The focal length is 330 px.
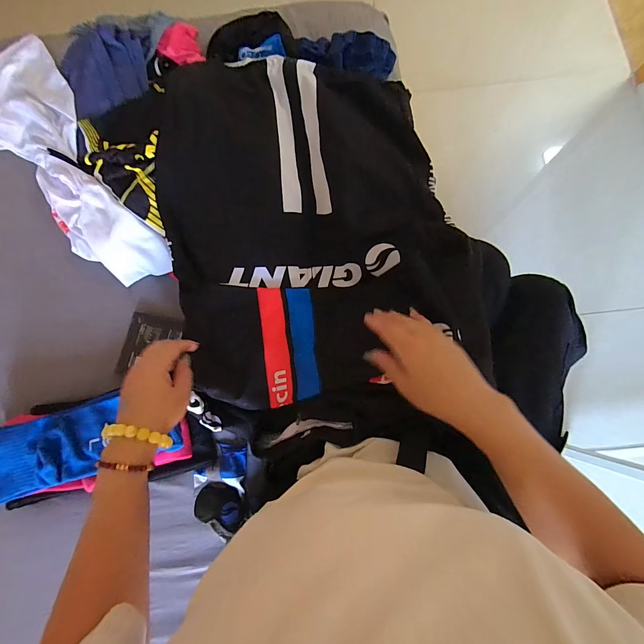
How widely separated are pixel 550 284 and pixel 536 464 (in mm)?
297

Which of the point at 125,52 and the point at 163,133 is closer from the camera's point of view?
the point at 163,133

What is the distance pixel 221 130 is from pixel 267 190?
122 mm

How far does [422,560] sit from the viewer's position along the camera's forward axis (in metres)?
0.20

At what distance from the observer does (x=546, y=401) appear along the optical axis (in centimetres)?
44.5

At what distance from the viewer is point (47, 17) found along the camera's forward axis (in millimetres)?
1389

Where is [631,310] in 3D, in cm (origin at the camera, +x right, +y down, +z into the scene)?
(100.1, -3.7, 106.9)

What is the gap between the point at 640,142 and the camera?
1057 millimetres

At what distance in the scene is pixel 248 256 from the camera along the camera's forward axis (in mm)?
542

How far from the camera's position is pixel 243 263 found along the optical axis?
1.779 feet

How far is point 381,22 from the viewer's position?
27.04 inches

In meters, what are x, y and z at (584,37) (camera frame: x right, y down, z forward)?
(0.915, -0.992, 1.152)

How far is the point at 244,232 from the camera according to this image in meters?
0.54

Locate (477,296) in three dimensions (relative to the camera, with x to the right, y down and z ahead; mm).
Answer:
(201, -33, 426)

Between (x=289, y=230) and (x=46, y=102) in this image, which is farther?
(x=46, y=102)

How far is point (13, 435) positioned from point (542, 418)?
2.395 feet

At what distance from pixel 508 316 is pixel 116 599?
0.55m

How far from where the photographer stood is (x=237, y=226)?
1.757 feet

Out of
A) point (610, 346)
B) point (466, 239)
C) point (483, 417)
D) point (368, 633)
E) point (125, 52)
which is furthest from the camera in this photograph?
point (610, 346)

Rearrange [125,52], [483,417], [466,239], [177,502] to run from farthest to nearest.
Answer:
[125,52] > [177,502] > [466,239] > [483,417]

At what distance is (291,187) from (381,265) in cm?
19.4

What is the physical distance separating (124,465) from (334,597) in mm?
253

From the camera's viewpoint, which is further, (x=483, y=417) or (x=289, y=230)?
(x=289, y=230)
